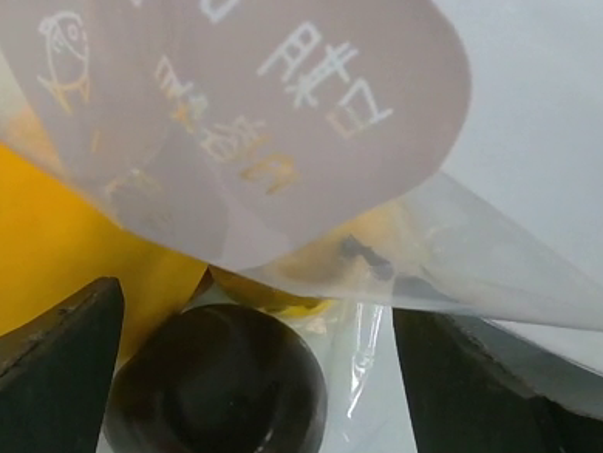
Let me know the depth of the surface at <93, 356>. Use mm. 126 mm.
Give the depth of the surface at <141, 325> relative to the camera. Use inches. 6.5 in.
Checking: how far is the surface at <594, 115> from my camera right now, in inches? 12.0 in.
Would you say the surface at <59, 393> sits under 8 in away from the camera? Yes.
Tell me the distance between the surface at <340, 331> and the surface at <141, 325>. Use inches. 3.9 in.
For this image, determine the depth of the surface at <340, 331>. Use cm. 24.3 cm.
